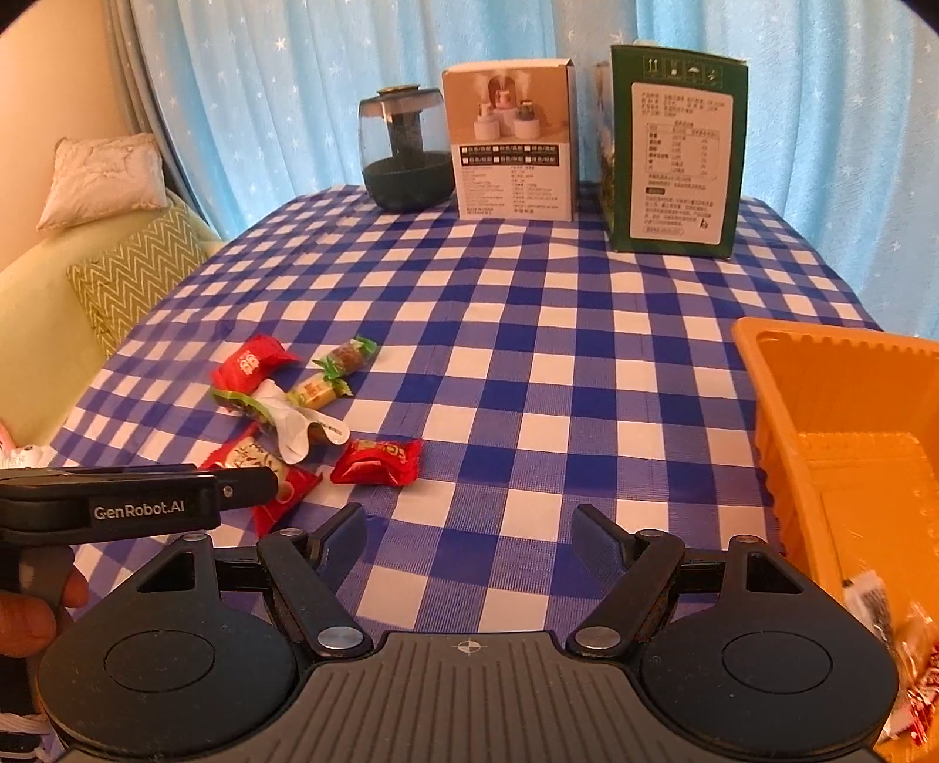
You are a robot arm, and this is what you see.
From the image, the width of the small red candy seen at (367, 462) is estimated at two centimetres.
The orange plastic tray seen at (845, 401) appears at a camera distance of twenty centimetres.
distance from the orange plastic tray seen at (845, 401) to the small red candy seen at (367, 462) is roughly twenty-nine centimetres
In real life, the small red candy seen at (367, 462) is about four centimetres long.
